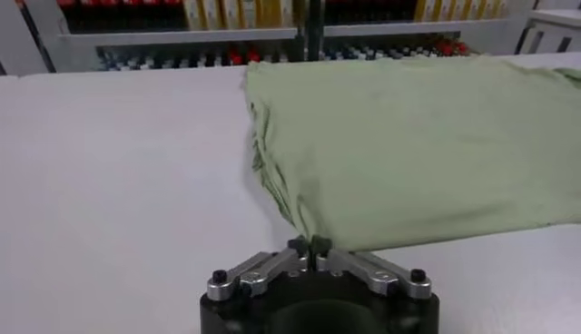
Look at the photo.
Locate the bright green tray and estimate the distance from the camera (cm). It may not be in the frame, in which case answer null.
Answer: null
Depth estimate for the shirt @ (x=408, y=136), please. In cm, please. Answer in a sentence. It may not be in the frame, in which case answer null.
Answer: Measured from the camera, the shirt @ (x=408, y=136) is 38 cm away.
